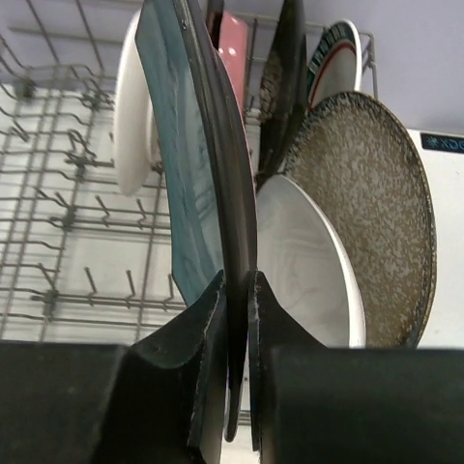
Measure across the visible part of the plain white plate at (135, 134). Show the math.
Real size ≈ 15.5 cm
Edge pixels: (126, 35), (138, 188)
Apparent size = √((138 − 126)² + (188 − 35)²) = 153 px
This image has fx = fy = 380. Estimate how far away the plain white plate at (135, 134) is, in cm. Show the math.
Distance = focal length × real size ÷ apparent size = 380 × 15.5 ÷ 153 = 38.5 cm
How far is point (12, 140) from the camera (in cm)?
55.3
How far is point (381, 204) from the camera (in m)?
0.312
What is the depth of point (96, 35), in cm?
50.3
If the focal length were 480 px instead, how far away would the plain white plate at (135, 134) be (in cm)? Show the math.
Distance = focal length × real size ÷ apparent size = 480 × 15.5 ÷ 153 = 48.6 cm
